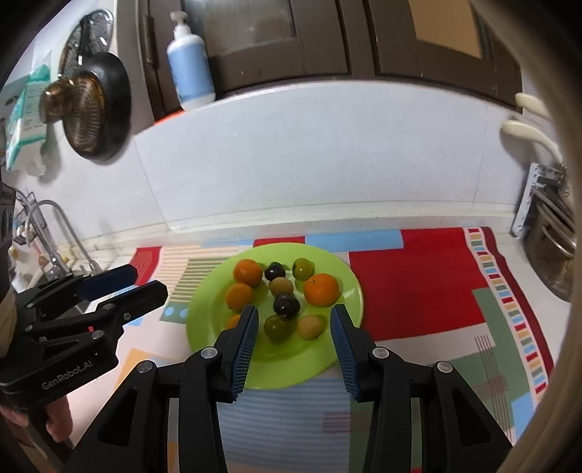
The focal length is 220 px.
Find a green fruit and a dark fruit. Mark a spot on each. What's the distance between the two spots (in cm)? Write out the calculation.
Green fruit: pixel (304, 268), depth: about 29.1 cm
Dark fruit: pixel (286, 304), depth: about 24.5 cm
Difference in the image plane: about 4.3 cm
Depth difference = 29.1 - 24.5 = 4.6 cm
Total distance = sqrt(difference in the image plane^2 + depth difference^2) = sqrt(4.3^2 + 4.6^2) = 6.3 cm
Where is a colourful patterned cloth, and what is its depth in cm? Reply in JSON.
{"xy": [441, 294], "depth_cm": 24.6}
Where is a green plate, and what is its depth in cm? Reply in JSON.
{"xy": [287, 363], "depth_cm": 20.4}
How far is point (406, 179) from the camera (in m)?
0.303
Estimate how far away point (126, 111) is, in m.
0.234
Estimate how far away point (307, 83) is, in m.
0.236
